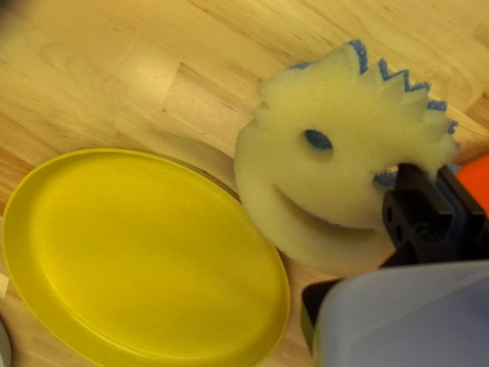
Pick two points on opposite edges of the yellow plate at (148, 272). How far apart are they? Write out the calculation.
Real size ≈ 23.9 cm
Edges: (5, 258), (279, 258)
Size in pixels = 279 - 5 = 274 px
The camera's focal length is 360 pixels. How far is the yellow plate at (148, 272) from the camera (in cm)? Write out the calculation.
Distance = focal length × real size / size in pixels = 360 × 23.9 / 274 = 31.4 cm
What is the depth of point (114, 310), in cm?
35.3
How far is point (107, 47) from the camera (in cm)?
24.3
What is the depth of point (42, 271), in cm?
34.0
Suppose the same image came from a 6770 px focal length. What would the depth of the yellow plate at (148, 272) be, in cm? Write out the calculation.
Distance = focal length × real size / size in pixels = 6770 × 23.9 / 274 = 590.5 cm
